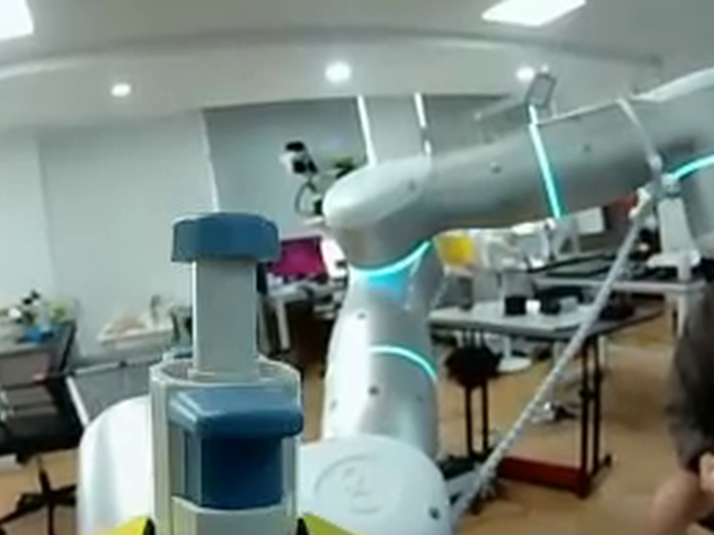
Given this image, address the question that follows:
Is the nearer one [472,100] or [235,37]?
[235,37]

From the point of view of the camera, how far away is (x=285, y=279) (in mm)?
5329

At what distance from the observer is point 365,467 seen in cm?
29.8

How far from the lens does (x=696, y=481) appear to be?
1.17 metres

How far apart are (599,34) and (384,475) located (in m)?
5.56

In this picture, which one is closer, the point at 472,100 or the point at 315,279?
the point at 315,279

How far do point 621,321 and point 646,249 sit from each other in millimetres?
1628

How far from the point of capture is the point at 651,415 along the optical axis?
2.99 m

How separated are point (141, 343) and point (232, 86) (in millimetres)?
2449

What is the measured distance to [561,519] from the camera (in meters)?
2.09

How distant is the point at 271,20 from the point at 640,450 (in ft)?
11.13

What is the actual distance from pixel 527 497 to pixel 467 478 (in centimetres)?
28.9

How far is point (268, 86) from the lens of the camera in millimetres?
4985

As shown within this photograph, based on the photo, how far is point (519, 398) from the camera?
147.00 inches

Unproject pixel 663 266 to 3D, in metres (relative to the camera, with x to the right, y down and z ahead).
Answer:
(1.773, -0.032, 3.037)

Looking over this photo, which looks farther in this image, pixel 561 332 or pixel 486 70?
pixel 486 70

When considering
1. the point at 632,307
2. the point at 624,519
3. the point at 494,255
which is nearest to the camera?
the point at 624,519

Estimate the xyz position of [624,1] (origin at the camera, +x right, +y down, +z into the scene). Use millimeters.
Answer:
(2190, -2040, 3909)

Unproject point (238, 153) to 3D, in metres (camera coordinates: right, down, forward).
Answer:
(-1.082, -1.080, 5.342)

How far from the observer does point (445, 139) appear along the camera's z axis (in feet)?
20.74

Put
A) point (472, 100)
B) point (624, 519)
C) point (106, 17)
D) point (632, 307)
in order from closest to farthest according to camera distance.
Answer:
point (624, 519) < point (632, 307) < point (106, 17) < point (472, 100)

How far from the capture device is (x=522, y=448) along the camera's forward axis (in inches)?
113.79

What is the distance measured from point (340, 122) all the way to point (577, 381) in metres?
3.46
